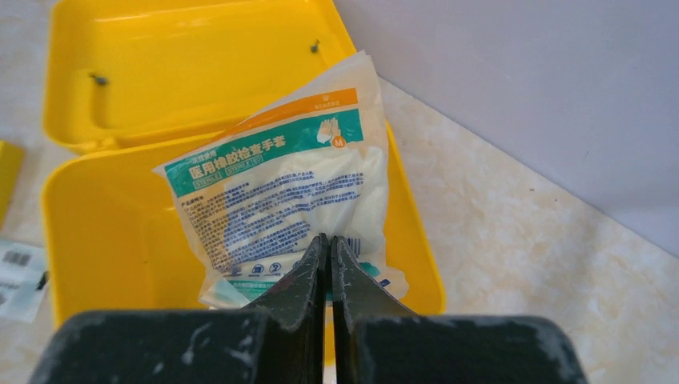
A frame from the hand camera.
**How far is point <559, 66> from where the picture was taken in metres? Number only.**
0.275

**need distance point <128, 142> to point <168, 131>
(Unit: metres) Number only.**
0.024

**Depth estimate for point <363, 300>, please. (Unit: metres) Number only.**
0.080

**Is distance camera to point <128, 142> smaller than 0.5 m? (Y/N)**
Y

